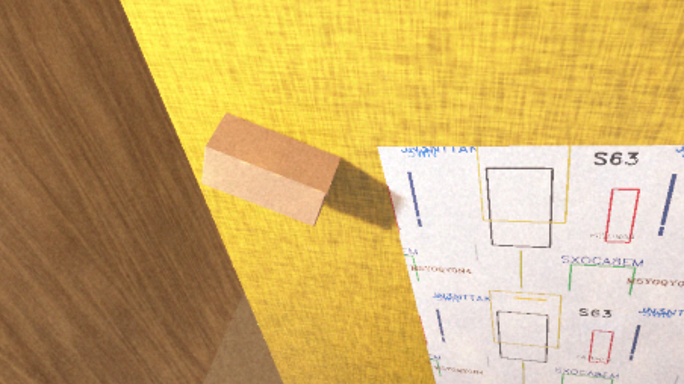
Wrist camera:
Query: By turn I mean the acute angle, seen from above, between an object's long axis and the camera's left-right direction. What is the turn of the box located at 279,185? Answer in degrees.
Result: 15
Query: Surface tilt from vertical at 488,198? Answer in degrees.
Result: 90
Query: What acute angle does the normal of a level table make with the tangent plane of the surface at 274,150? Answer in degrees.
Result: 0
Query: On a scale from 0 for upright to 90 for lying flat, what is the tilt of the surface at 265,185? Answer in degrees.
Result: 90
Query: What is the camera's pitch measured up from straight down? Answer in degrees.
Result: 48
